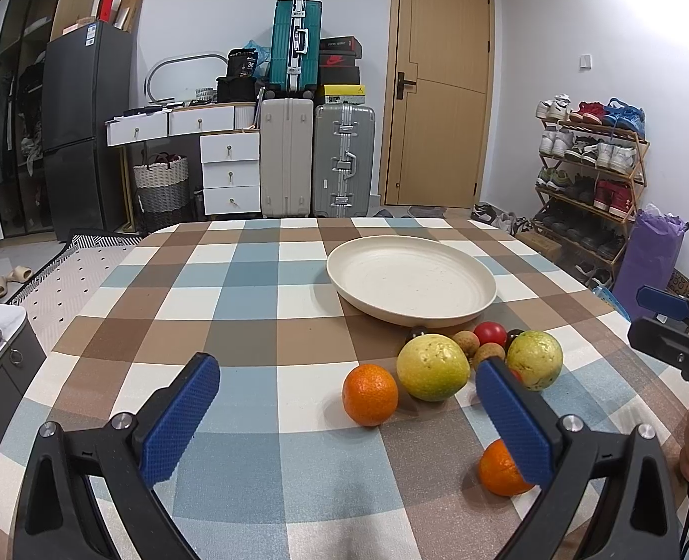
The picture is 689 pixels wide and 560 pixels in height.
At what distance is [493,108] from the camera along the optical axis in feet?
6.793

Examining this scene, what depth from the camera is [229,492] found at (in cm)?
13.7

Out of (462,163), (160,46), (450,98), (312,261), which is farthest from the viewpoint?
(462,163)

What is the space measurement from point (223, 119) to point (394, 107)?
124.6cm

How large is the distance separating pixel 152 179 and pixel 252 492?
1.797 meters

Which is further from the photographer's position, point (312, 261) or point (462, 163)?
point (462, 163)

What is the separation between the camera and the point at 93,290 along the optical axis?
3.421ft

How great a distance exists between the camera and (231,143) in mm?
1499

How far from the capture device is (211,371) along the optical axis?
0.335ft

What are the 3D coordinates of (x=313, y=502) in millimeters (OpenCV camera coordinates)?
(-18, 126, 139)

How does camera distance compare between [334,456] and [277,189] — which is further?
[277,189]

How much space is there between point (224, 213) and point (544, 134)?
194.6 cm

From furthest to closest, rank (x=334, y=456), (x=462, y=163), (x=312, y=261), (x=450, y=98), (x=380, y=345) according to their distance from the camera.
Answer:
(x=462, y=163) > (x=450, y=98) > (x=312, y=261) > (x=380, y=345) > (x=334, y=456)

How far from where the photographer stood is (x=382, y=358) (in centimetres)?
25.3

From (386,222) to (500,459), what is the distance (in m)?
0.484

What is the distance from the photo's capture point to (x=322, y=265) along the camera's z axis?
0.401m

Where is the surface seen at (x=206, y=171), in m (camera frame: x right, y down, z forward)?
(-0.789, -0.611, 1.551)

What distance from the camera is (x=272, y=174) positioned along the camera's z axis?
164.2cm

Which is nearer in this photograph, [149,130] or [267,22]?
[149,130]

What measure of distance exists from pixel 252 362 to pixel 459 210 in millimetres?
2532

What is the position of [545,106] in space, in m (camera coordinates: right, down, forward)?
(1.171, -0.991, 1.284)

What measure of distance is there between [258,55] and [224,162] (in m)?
0.677

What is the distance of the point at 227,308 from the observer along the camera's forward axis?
0.301 metres
